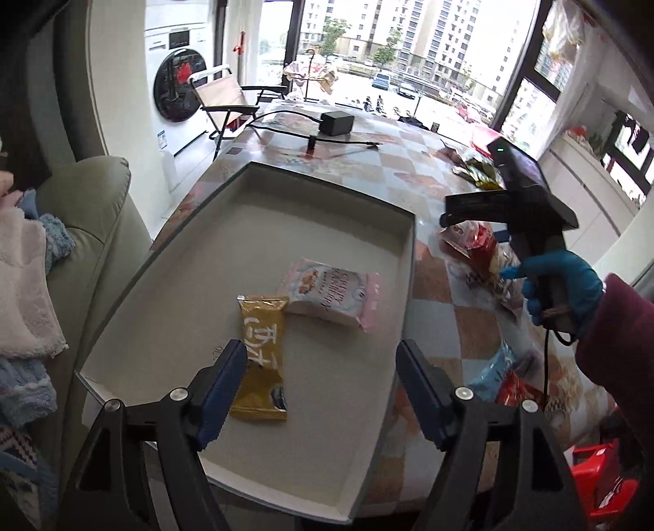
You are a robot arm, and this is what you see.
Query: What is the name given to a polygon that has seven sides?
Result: A polygon with seven sides is called a heptagon.
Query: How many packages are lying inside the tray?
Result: There are two packages inside the tray.
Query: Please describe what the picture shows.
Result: In a bright room with large windows, packaged items lie in and around a tray on a patterned table, while a gloved hand holds a black handheld device on the right.
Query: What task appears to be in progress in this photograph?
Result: Sorting or handling packaged snacks
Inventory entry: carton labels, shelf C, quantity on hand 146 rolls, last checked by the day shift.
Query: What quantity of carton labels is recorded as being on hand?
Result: 146 rolls
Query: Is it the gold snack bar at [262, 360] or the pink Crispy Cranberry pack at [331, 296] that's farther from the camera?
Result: The pink Crispy Cranberry pack.
